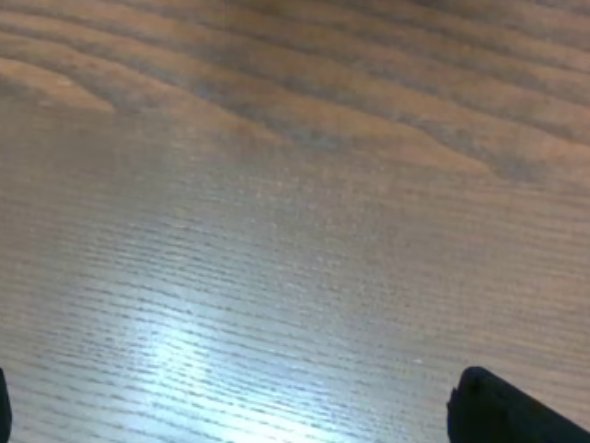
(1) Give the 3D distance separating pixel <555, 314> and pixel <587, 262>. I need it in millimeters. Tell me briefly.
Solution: Pixel <587, 262> lies at a distance from pixel <555, 314> of about 25 millimeters.
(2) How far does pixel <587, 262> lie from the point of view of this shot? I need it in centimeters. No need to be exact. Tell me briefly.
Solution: The range from the camera to pixel <587, 262> is 24 centimeters.
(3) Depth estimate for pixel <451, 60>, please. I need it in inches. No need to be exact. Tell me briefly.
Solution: Along the camera's viewing axis, pixel <451, 60> is 9 inches out.
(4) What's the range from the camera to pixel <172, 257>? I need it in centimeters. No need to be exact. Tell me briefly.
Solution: From the viewpoint of this photo, pixel <172, 257> is 24 centimeters away.
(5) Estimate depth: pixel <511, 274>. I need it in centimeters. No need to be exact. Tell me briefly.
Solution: From the viewpoint of this photo, pixel <511, 274> is 24 centimeters away.
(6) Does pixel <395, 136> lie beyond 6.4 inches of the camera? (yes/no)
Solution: Yes
